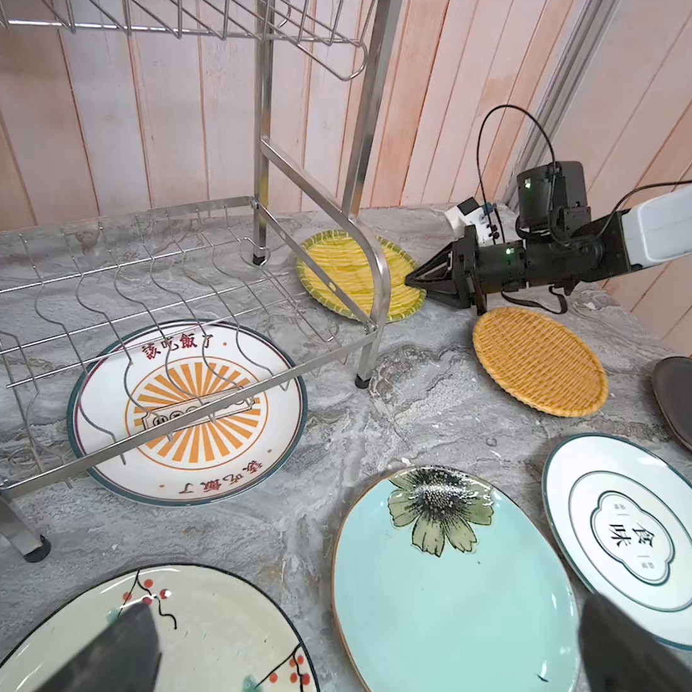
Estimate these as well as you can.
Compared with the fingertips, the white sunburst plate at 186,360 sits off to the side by 0.186 m to the left.
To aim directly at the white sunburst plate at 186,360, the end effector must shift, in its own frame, down.
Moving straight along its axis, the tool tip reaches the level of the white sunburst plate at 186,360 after 0.334 m.
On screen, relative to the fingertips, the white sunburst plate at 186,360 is higher.
